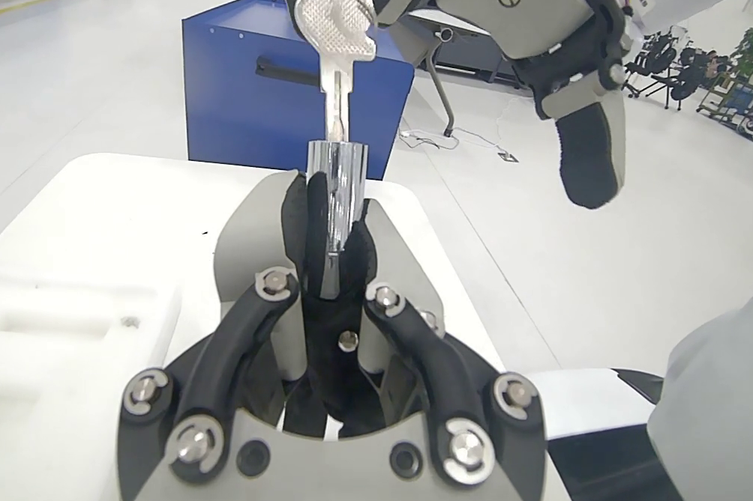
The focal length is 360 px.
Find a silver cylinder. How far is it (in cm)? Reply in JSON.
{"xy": [341, 163], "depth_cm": 11.6}
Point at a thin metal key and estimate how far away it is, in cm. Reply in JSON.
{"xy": [334, 20], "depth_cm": 12.4}
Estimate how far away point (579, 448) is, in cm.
60.1
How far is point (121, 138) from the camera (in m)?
1.807
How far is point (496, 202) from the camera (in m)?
2.019
